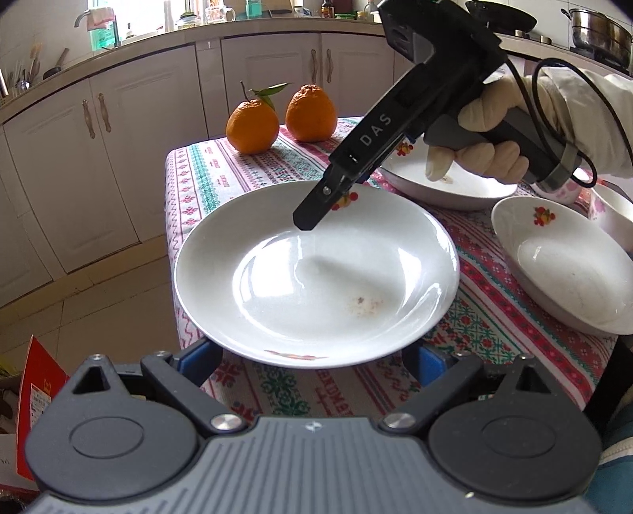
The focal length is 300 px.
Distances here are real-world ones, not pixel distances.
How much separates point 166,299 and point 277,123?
80.8cm

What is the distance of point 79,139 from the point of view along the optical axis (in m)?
0.686

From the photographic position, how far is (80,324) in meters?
0.861

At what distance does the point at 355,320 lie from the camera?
160 mm

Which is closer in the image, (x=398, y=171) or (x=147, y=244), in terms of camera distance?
(x=398, y=171)

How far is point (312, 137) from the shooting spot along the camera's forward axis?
427 millimetres

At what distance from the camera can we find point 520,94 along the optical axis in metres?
0.141

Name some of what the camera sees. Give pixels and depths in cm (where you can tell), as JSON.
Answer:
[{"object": "large white plate", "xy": [316, 276], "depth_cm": 18.3}, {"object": "red carton", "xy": [36, 398]}, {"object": "shallow bowl", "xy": [562, 265], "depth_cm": 20.9}, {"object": "table", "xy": [205, 186], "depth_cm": 32.7}]

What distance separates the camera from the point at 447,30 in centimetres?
12.2

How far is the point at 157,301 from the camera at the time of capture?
0.959 meters

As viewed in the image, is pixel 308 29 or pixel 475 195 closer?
pixel 475 195

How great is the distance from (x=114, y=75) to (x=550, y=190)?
1.093 m

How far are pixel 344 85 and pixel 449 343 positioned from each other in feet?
3.931

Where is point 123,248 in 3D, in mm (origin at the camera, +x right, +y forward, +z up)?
(-766, 1011, 67)

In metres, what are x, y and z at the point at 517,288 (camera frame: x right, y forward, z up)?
(0.162, 0.193, -0.019)

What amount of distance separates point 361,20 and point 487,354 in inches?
48.81

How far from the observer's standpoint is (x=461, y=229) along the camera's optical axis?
25.3 cm

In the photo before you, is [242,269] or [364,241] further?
[364,241]
